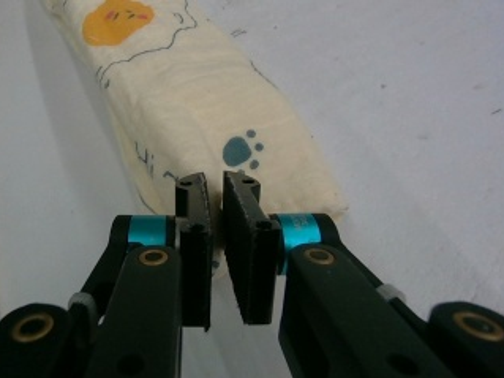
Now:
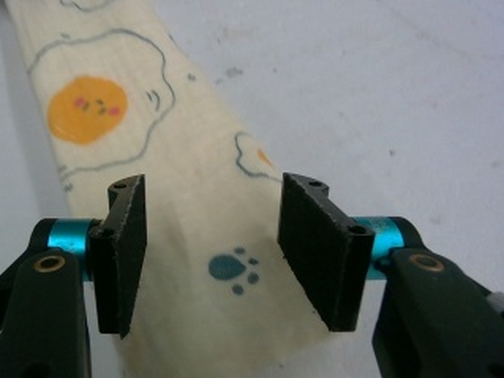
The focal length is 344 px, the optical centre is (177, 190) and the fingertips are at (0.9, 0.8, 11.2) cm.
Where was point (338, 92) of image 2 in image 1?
[333, 40]
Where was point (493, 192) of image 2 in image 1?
[475, 109]
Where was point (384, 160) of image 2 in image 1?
[376, 92]
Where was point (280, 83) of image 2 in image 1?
[280, 37]
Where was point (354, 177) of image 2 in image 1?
[349, 109]
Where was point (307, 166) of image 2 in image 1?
[307, 104]
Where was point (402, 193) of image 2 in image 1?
[391, 119]
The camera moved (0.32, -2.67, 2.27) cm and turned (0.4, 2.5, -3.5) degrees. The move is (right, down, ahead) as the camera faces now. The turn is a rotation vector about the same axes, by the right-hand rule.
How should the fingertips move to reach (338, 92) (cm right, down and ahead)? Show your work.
Match in image 1: (333, 40)
Lens distortion: small
With the camera's turn undone = (333, 40) rotated by (-0.4, -2.5, 3.5) degrees = (323, 55)
Shift in y = 55 − 92 = -37 px
Pixels from centre = 55 − 190 = -135 px
Depth = (focal length × move down − pixels from centre × move ahead) / shift = (344 × (-2.67) − (-135) × 2.27) / (-37) = (-918.48 − (-306.45)) / (-37) = -612.03 / (-37) = 16.5 cm
Right of the camera = (x − centre x) × depth / focal length = (338 − 177) × 16.5 / 344 = 7.7 cm
Down from the camera = (y − centre y) × depth / focal length = (92 − 190) × 16.5 / 344 = -4.7 cm
Offset = (right, down, depth) − fingertips = (7.7, -4.7, 16.5) − (0.9, 0.8, 11.2) = (6.8, -5.5, 5.3) cm
Between the fingers? no
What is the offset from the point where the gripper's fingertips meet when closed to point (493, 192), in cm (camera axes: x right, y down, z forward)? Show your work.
Match in image 1: (475, 109)
Lens distortion: small
With the camera's turn undone = (475, 109) rotated by (-0.4, -2.5, 3.5) degrees = (453, 132)
Shift in y = 132 − 192 = -60 px
Pixels from centre = 132 − 190 = -58 px
Depth = (focal length × move down − pixels from centre × move ahead) / shift = (344 × (-2.67) − (-58) × 2.27) / (-60) = (-918.48 − (-131.66)) / (-60) = -786.82 / (-60) = 13.1 cm
Right of the camera ≈ 12.2 cm
Down from the camera ≈ 0.1 cm
Offset = (right, down, depth) − fingertips = (12.2, 0.1, 13.1) − (0.9, 0.8, 11.2) = (11.3, -0.7, 1.9) cm
Between the fingers? no
